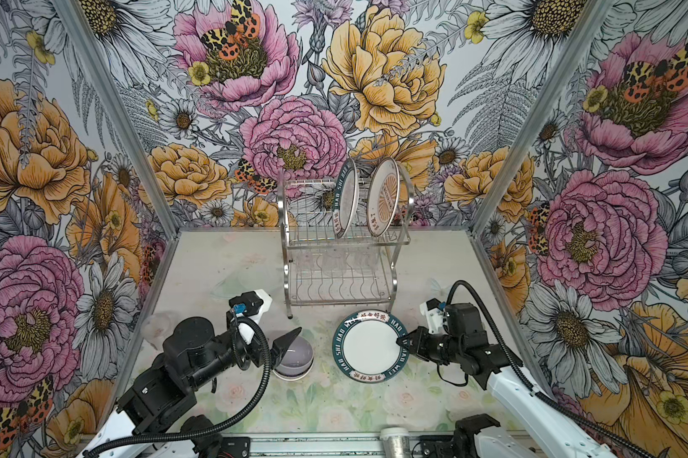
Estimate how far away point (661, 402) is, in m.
0.617
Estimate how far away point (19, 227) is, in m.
0.617
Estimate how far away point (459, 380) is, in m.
0.677
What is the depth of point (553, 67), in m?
0.849
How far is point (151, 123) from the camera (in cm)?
96.5
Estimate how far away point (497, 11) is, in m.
0.765
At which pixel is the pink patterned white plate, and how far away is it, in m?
(381, 208), 0.858 m
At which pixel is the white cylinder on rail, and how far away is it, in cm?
(397, 448), 72.2 cm
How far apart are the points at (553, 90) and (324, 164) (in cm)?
66.3
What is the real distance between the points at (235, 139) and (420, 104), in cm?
56.7
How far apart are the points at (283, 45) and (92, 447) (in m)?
0.918
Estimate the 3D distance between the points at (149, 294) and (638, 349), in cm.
132.3
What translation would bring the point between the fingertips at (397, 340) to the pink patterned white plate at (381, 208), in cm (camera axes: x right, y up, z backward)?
-3.5, 34.9, -3.3
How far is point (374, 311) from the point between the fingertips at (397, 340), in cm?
10.1
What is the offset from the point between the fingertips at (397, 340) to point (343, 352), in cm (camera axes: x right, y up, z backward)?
-13.8, -3.5, -1.9
